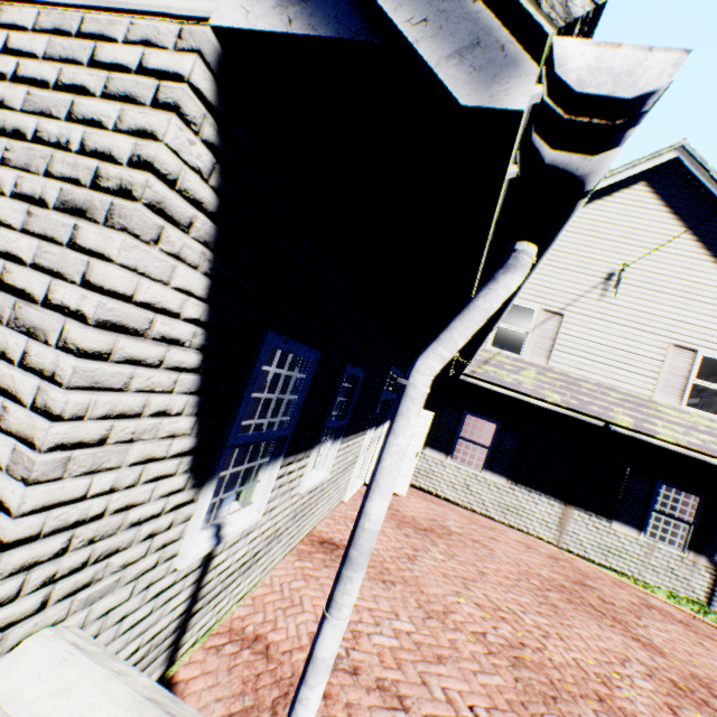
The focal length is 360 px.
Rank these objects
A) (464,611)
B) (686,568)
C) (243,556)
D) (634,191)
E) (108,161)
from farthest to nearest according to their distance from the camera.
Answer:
(634,191) → (686,568) → (464,611) → (243,556) → (108,161)

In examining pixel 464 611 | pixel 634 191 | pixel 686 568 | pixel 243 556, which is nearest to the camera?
pixel 243 556

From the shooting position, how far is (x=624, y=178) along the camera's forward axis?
995cm

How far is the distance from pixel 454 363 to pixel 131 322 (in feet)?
20.4

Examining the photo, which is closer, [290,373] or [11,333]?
[11,333]

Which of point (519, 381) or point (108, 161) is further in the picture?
point (519, 381)

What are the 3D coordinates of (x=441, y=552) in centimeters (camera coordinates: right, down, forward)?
(152, 353, 651)

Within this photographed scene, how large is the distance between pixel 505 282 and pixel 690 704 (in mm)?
6272

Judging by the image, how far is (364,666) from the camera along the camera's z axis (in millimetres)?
3289

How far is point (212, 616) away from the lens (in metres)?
3.04

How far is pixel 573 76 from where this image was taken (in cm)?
80

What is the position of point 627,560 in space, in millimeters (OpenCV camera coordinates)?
(6858, 5147, 9125)

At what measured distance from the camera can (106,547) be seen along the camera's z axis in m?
1.66

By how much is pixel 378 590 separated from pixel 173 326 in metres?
4.46

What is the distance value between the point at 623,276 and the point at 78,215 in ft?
39.9

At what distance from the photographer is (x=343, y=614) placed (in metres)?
1.48

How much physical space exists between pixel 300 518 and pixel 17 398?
394 centimetres

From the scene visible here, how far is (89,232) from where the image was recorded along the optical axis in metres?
1.31

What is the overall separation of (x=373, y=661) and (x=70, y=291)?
3916 mm

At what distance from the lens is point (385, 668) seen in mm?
3348

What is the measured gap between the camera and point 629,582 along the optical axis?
8383 millimetres

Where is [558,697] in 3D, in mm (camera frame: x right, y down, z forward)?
(2075, 3517, 3721)

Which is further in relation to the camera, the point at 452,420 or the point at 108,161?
the point at 452,420
